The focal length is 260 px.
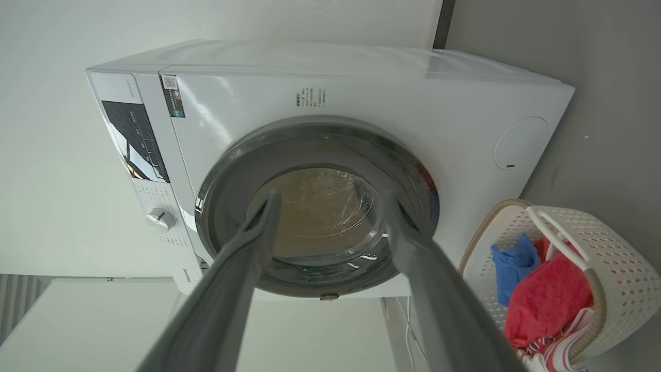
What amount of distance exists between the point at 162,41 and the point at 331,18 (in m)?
0.57

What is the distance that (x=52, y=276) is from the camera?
58.05 inches

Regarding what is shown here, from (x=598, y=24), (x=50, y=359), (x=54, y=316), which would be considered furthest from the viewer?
(x=54, y=316)

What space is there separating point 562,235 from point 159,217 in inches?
28.05

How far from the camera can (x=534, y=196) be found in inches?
21.73

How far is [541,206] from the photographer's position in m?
0.40

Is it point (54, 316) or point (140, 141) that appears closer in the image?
point (140, 141)

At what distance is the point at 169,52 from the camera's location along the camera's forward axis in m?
0.53

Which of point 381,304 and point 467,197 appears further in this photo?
point 381,304

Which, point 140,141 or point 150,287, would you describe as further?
point 150,287

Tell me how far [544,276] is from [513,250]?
8.2cm

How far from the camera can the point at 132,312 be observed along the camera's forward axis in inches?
53.52

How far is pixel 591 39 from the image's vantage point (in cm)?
42.6

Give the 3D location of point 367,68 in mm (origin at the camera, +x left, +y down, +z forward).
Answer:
(-70, -204, 450)

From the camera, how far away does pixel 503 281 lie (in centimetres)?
47.2

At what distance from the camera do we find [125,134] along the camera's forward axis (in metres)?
0.44

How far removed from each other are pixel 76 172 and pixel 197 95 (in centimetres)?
115.6

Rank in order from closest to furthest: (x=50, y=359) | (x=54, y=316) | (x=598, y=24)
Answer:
(x=598, y=24) < (x=50, y=359) < (x=54, y=316)

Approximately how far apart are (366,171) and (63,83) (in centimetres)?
117.7

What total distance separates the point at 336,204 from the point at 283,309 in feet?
3.55

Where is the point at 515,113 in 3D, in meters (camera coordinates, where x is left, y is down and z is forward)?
(-0.336, -0.126, 0.450)

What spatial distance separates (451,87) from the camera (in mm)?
414

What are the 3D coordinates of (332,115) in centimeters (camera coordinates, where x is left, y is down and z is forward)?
(-0.8, -11.3, 42.3)
